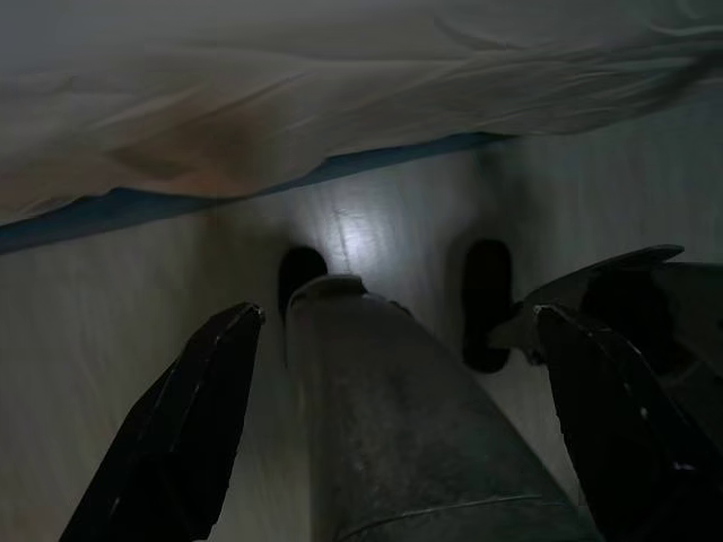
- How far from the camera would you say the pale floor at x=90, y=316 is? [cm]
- 59.4 cm
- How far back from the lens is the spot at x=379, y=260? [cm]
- 63.9 cm
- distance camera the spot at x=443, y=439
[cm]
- 13.6 cm
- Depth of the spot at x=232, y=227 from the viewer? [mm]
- 604 mm
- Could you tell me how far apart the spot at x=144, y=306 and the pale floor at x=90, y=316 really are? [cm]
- 6.7 cm
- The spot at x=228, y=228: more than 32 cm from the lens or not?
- yes
